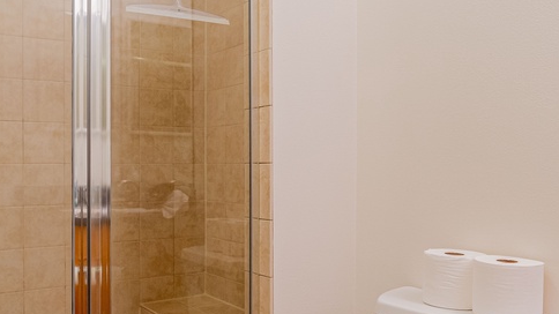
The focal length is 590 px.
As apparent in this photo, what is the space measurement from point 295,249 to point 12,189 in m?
0.81

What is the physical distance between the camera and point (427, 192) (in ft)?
5.31

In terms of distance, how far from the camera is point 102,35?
4.68 feet

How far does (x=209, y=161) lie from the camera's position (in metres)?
1.61

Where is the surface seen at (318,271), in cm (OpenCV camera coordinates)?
(10, 32, 173)

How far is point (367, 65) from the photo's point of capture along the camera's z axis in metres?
1.77

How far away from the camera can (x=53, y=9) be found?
1.46 metres

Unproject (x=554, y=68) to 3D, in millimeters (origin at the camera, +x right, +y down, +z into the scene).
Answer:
(580, -194, 1364)

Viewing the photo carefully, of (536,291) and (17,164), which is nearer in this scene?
(536,291)

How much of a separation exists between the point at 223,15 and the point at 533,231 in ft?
3.01

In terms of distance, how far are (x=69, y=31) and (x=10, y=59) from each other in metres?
0.24

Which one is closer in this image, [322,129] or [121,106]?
[121,106]

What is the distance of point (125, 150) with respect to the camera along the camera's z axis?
146 cm

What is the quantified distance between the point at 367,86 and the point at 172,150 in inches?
24.1

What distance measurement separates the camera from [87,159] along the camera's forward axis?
1416mm

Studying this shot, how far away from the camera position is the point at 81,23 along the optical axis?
1413 millimetres

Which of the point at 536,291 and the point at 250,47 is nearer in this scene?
the point at 536,291

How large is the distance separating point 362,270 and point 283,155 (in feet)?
1.40

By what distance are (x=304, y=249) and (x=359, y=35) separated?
0.65m

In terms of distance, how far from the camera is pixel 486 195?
1492 millimetres

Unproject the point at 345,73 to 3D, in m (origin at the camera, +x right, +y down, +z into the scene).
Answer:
(0.19, -0.25, 1.79)
